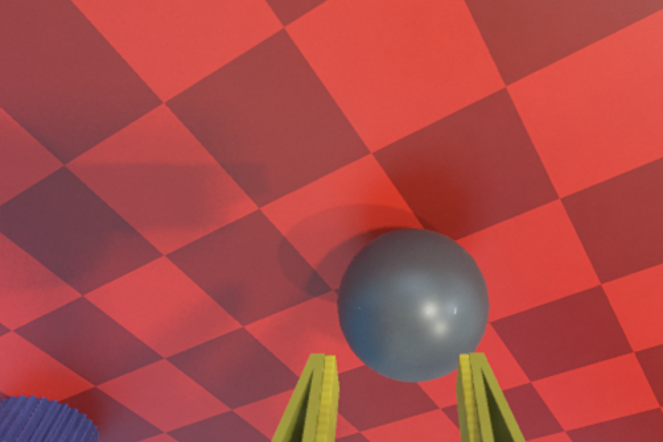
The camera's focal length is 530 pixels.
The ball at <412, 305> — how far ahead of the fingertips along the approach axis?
Looks like 3.6 centimetres.
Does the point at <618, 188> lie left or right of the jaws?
right
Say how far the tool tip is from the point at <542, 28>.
roughly 9.0 centimetres
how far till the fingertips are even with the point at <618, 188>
7.2 centimetres in the pointing direction.
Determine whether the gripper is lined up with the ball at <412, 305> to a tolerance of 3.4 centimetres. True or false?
true
